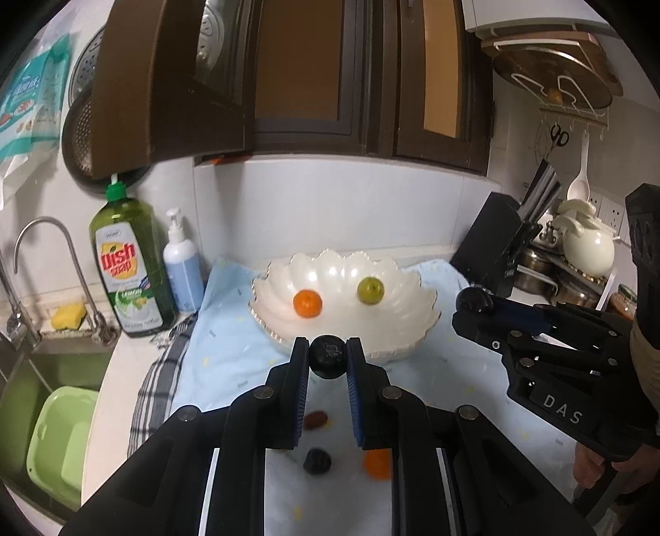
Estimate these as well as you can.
From the viewpoint of this photo, point (132, 177) is 31.0 cm away.
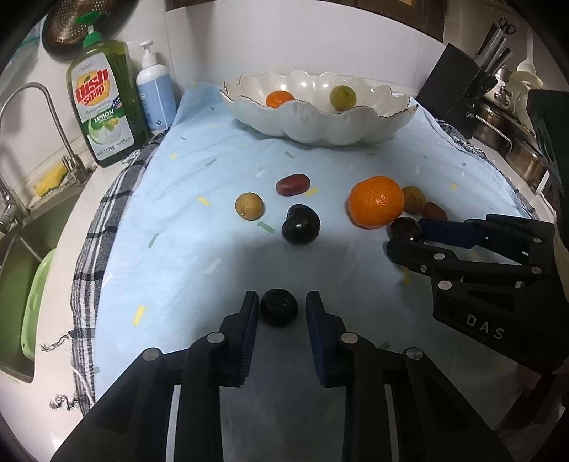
From the viewpoint of this photo, point (371, 302) is 12.7 cm away.
